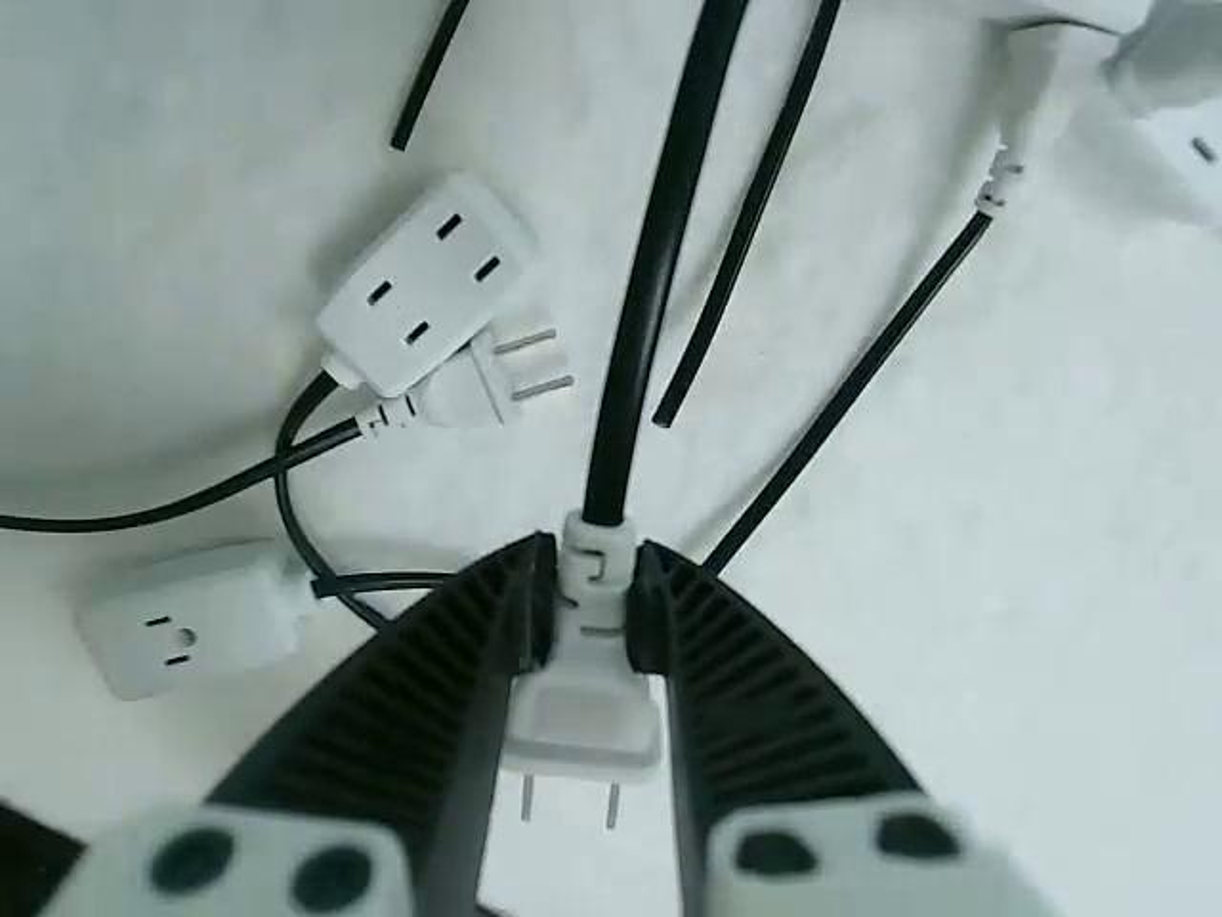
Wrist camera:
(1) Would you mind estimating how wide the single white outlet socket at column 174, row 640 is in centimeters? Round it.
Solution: 3
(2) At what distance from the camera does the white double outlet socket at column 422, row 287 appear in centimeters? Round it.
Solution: 19
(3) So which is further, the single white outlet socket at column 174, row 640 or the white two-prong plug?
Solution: single white outlet socket
